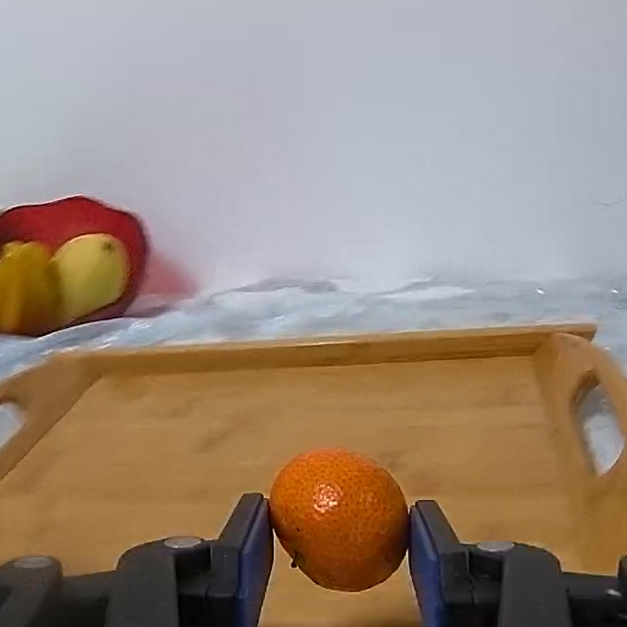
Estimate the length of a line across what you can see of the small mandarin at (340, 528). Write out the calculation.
Actual size ≈ 3.1 cm
Edge pixels: (333, 447), (346, 593)
Apparent size = √((346 − 333)² + (593 − 447)²) = 147 px
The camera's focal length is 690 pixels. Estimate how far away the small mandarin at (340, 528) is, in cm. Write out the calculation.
Distance from the camera = focal length × actual size ÷ apparent size = 690 × 3.1 ÷ 147 = 14.6 cm
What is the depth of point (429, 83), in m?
0.69
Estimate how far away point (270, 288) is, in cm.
74.1
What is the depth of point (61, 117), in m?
0.75
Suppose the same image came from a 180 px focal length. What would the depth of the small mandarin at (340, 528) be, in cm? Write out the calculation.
Distance from the camera = focal length × actual size ÷ apparent size = 180 × 3.1 ÷ 147 = 3.8 cm
